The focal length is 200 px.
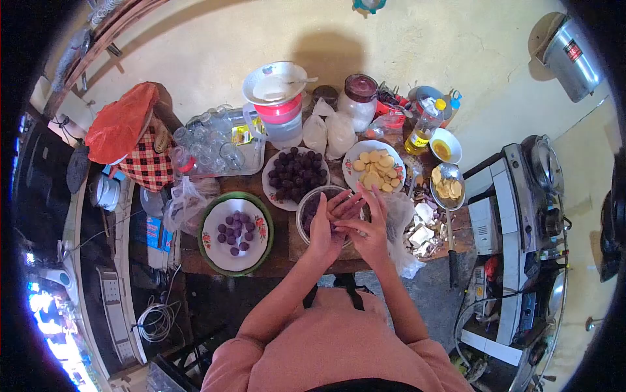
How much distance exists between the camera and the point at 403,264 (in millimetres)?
522

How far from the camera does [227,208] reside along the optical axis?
0.569 meters

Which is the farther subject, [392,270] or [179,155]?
[179,155]

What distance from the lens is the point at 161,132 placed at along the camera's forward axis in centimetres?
56.2

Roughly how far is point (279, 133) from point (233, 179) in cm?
23.8

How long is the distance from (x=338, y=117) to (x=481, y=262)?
1772 mm

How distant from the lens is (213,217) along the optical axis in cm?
55.8

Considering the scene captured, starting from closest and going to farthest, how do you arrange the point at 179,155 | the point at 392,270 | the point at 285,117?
the point at 392,270
the point at 285,117
the point at 179,155

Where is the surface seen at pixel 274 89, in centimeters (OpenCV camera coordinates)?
(-11.6, -26.9, 44.1)

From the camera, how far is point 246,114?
0.505 meters

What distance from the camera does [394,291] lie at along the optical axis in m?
0.336

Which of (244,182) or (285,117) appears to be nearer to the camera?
(285,117)

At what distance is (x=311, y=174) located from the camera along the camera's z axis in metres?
0.612

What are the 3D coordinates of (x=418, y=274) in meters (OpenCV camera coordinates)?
(0.729, 0.578, 1.293)

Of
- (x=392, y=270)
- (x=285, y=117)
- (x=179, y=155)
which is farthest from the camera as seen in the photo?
(x=179, y=155)

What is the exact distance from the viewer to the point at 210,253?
0.525m

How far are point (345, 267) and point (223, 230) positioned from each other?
1.256 ft

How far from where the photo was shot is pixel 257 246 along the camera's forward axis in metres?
0.538

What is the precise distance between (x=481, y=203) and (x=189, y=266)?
6.127 feet

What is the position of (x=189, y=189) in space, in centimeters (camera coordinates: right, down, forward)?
(-38.5, -2.2, 49.6)

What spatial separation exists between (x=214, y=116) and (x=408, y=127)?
2.460 feet

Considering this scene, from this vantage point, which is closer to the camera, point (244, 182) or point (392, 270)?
point (392, 270)

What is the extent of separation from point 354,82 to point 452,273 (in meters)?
1.595
